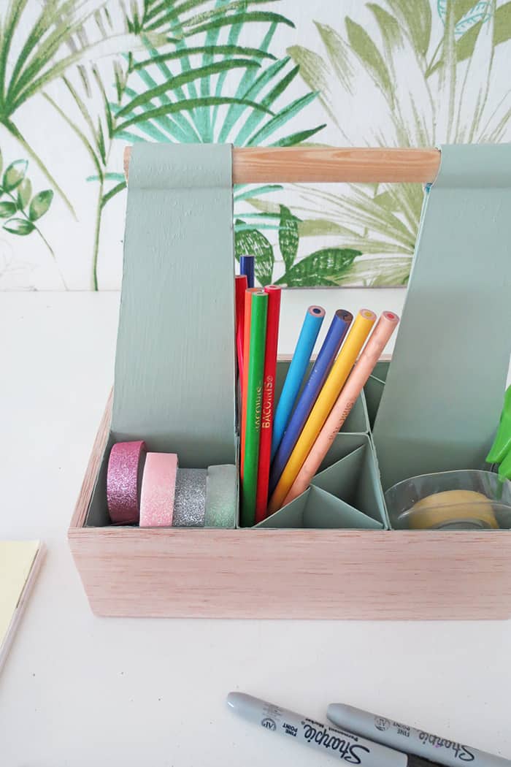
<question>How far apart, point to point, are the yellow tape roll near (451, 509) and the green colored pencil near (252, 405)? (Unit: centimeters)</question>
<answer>Around 11.0 centimeters</answer>
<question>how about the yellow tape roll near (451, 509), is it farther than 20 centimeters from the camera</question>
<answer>Yep</answer>
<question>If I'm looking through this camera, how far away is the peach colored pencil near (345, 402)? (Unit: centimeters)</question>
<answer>Around 35.3 centimeters</answer>
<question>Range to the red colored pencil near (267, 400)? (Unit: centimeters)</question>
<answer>Around 35.5 centimeters</answer>
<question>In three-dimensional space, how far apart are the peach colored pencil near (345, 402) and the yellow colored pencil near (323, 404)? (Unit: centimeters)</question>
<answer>Around 1.1 centimeters</answer>
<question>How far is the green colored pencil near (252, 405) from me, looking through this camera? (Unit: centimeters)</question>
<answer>Around 35.0 centimeters</answer>
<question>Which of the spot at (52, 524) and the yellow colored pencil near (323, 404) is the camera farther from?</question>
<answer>The spot at (52, 524)</answer>
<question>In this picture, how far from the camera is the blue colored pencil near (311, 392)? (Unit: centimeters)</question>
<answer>Around 36.3 centimeters</answer>
